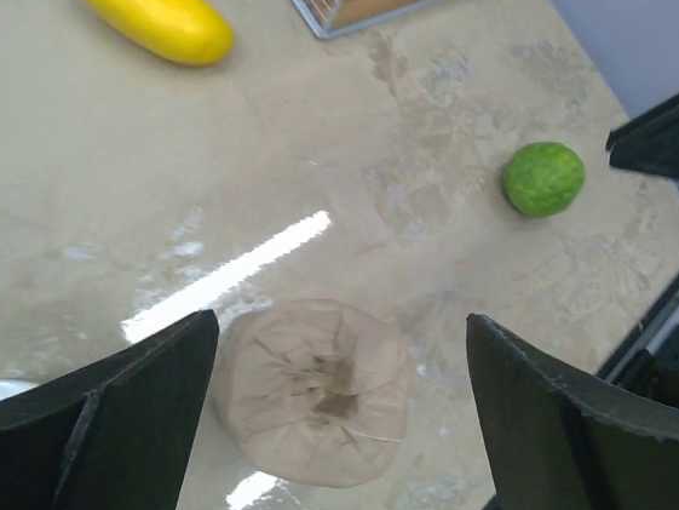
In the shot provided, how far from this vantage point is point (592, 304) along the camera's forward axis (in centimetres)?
48.4

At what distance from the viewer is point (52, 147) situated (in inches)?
13.72

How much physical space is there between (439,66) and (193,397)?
0.461m

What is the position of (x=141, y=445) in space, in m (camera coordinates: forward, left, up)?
(0.098, 0.040, -0.039)

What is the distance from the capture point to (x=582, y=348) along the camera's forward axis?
46.6cm

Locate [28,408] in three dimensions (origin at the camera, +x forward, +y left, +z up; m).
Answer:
(0.077, 0.049, -0.024)

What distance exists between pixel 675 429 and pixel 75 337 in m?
0.346

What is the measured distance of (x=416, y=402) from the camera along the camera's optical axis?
39.3cm

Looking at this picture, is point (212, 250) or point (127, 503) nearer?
point (127, 503)

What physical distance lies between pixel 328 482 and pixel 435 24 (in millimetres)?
465

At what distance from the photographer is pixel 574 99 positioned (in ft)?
1.823

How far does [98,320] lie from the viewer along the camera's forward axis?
13.04 inches

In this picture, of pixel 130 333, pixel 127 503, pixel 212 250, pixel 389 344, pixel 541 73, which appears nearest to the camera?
pixel 127 503

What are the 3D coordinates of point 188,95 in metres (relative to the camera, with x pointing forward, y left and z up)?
(0.392, 0.124, 0.132)

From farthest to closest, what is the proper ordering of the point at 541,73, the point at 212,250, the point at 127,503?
1. the point at 541,73
2. the point at 212,250
3. the point at 127,503

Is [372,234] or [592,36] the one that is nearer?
[372,234]

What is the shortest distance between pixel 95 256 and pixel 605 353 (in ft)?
1.573

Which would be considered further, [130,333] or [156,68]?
[156,68]

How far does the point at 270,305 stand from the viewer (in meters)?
0.373

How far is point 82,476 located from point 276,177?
338 millimetres

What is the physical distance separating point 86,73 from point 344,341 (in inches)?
11.52

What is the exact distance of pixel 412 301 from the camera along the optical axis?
1.360 feet

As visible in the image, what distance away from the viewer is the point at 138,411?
9.7cm
